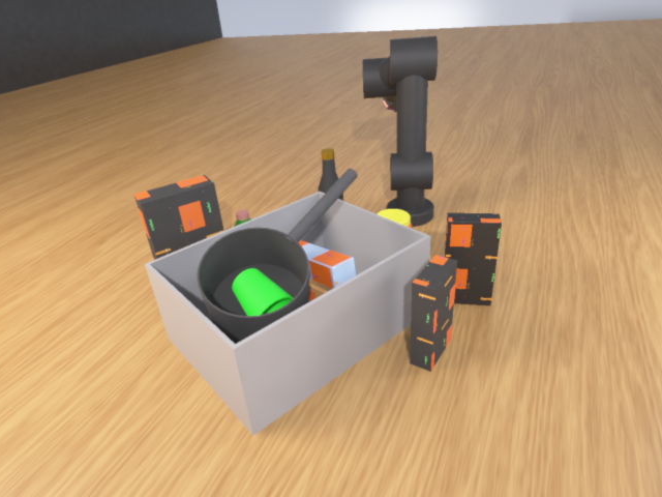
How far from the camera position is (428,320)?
0.721 m

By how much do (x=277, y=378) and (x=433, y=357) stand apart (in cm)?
26.1

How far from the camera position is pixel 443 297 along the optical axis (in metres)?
0.729

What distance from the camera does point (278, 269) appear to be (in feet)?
2.673

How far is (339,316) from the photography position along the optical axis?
2.371ft

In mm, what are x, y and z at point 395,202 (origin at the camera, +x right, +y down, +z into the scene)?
(173, -123, 1253)

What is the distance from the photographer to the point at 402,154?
1.142m

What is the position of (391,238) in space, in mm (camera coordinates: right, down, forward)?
(115, -19, 886)

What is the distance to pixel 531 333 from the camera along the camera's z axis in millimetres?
835

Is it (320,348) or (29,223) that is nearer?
(320,348)

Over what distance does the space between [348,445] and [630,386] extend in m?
0.440

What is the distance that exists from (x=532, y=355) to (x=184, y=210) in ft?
2.314

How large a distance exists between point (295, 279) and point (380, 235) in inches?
8.04

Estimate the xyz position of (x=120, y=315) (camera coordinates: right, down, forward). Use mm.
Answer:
(-440, 140, 958)

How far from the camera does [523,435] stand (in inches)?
25.99

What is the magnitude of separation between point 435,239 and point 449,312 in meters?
0.384

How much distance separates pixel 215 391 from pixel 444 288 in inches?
15.94

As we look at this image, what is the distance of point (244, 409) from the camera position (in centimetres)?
66.6

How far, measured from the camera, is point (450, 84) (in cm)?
255.9
